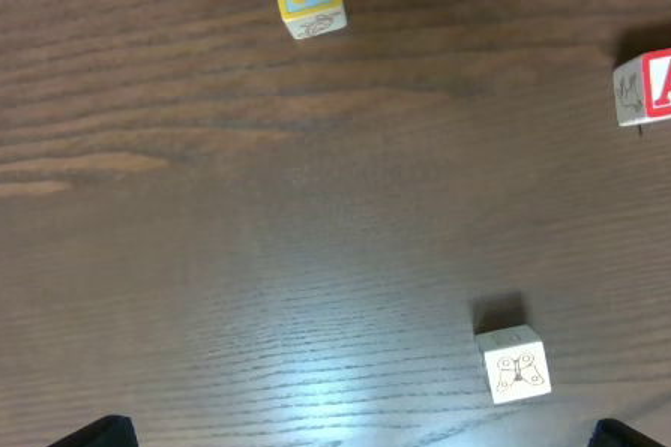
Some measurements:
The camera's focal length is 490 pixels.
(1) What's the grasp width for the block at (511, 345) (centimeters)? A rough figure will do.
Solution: 3 cm
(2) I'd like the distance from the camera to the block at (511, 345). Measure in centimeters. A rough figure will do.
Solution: 25 cm
